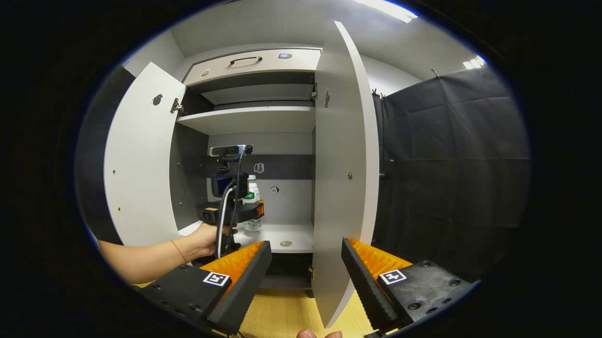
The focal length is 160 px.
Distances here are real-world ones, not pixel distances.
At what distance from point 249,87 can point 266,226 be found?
650 millimetres

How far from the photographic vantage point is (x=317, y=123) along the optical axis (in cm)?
37.8

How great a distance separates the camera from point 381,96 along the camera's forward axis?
111.8cm

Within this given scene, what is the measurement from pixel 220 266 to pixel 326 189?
241 mm

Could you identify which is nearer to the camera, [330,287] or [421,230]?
[330,287]

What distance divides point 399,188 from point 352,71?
3.396 feet

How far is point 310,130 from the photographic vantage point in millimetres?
642

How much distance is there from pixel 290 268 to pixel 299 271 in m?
0.048

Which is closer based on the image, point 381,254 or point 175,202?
point 381,254

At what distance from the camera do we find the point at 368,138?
0.435 ft

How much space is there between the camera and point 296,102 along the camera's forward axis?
674 millimetres

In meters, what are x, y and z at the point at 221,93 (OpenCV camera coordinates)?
(-0.341, -0.369, 0.519)

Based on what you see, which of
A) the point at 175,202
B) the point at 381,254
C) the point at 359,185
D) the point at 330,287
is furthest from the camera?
the point at 175,202

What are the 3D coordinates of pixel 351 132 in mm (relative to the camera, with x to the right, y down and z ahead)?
(58, -48, 165)

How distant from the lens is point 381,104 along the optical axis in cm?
110.5

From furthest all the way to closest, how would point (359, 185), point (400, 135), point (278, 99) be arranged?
1. point (400, 135)
2. point (278, 99)
3. point (359, 185)

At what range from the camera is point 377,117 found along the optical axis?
1.085m

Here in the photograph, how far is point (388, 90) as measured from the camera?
117.4 cm

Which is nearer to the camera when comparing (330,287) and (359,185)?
(359,185)

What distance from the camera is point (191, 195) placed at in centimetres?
51.5

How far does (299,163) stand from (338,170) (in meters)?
0.483

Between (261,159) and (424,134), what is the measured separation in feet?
3.288

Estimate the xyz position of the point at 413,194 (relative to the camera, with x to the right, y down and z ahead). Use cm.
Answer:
(74.1, 18.6, 79.5)
